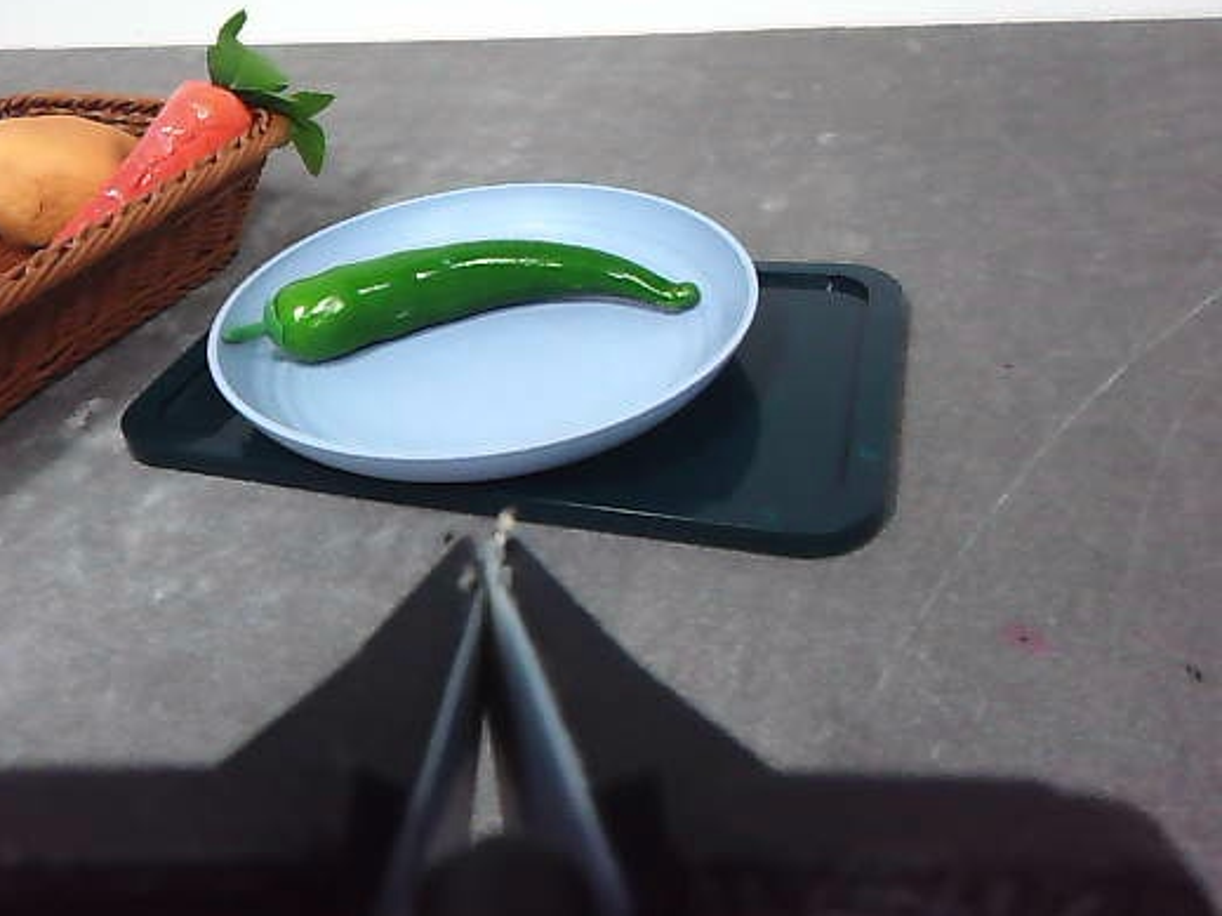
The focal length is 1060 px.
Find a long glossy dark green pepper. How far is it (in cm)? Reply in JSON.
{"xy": [457, 290], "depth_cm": 40.8}
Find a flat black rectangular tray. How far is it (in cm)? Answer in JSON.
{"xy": [822, 436], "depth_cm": 33.9}
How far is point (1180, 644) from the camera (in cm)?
25.9
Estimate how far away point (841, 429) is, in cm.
34.1
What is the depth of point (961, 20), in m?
0.676
